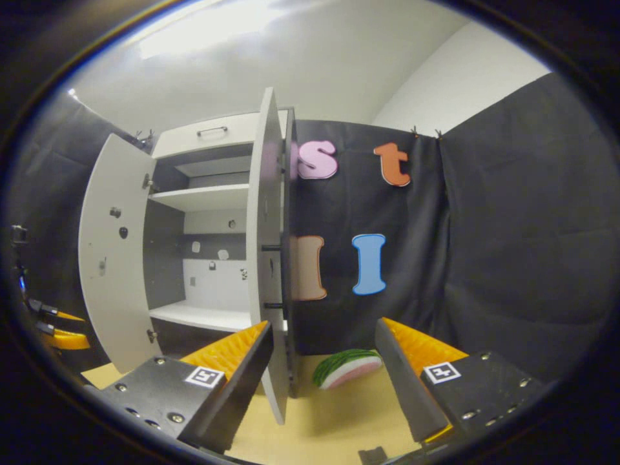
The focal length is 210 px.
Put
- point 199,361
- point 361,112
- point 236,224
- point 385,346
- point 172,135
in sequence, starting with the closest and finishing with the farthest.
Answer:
point 199,361 → point 385,346 → point 172,135 → point 236,224 → point 361,112

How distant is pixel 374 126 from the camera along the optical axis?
1.018 m

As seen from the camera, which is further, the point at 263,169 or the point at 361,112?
the point at 361,112

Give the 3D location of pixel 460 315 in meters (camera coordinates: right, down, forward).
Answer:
(0.710, 0.446, 0.715)

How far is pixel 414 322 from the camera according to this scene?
33.20 inches

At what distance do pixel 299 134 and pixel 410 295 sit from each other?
1.068 m

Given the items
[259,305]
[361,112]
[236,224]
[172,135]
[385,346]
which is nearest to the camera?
[385,346]

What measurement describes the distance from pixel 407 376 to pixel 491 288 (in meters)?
0.905

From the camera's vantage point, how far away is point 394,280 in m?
0.870

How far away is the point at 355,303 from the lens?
853 millimetres

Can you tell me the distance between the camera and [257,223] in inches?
11.30

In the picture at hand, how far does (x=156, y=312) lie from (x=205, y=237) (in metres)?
0.406

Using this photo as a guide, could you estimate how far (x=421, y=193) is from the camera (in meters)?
0.947

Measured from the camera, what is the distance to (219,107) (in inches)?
69.14

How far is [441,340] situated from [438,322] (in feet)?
0.377

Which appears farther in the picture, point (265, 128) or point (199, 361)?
point (265, 128)

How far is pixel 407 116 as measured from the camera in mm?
1479

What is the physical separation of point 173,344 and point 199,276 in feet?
1.232

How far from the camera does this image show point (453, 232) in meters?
0.877

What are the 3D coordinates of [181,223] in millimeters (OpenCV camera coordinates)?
(-560, -50, 777)

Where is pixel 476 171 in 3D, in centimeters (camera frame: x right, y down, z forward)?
(82.6, -35.7, 73.9)

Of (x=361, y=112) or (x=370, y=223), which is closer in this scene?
(x=370, y=223)

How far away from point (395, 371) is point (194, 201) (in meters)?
0.761
